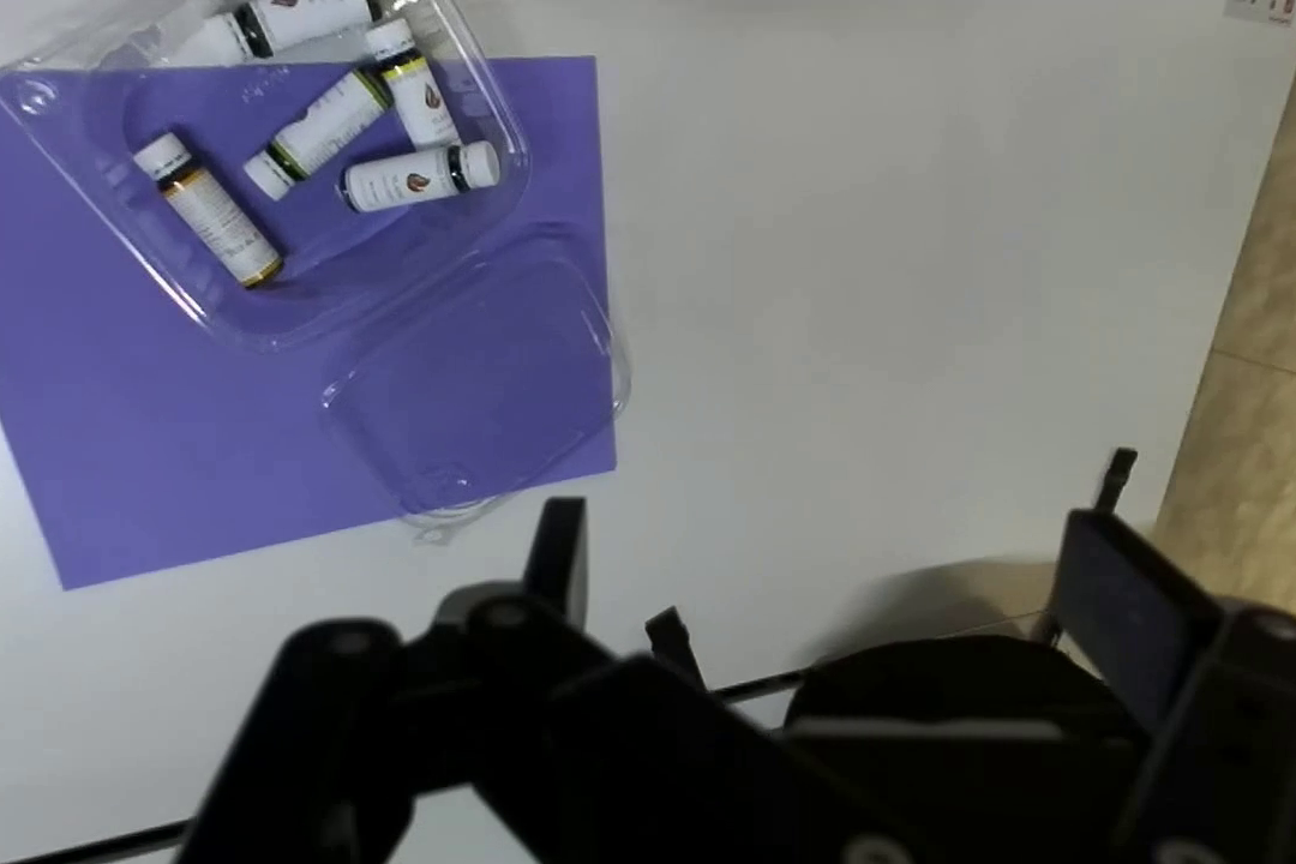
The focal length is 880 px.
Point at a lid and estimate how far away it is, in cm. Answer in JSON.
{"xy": [477, 379], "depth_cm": 54.0}
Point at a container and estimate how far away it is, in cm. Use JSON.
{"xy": [261, 322], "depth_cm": 47.5}
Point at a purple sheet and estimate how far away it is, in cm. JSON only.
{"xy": [22, 359], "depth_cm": 43.5}
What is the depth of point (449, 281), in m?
0.511
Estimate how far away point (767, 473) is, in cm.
66.9
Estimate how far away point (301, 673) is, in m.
0.101
